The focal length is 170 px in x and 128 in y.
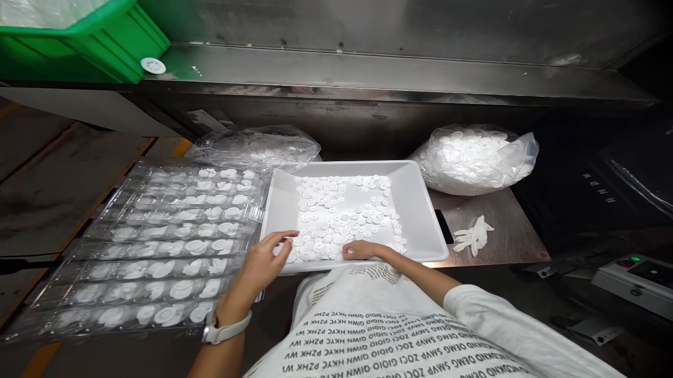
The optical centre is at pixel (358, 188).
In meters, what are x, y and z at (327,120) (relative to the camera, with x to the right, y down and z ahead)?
(-0.099, -0.292, 0.547)

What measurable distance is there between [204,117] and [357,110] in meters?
0.442

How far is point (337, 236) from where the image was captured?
51.5 cm

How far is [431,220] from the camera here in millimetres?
475

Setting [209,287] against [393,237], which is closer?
[209,287]

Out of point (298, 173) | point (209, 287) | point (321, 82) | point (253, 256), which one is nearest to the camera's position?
point (253, 256)

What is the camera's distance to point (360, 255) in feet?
1.293

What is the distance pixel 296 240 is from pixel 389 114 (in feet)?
1.893

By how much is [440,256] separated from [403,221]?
0.521ft

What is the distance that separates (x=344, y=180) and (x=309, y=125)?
27.5cm

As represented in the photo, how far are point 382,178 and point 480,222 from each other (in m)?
0.392

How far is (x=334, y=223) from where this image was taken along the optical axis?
1.763 ft

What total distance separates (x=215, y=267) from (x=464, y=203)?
75.8cm

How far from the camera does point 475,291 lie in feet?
0.866

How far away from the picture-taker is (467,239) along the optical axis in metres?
0.549

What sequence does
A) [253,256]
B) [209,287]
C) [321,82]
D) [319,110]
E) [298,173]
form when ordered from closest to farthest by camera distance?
1. [253,256]
2. [321,82]
3. [209,287]
4. [319,110]
5. [298,173]

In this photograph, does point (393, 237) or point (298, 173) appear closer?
point (393, 237)

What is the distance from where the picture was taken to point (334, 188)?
597mm

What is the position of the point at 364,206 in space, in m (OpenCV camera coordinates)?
(0.020, 0.083, 0.576)

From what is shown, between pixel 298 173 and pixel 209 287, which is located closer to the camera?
pixel 209 287

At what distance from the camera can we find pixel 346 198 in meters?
0.582

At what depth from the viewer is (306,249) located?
48.5 centimetres

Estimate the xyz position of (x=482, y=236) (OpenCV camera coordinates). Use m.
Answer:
(0.407, 0.212, 0.554)
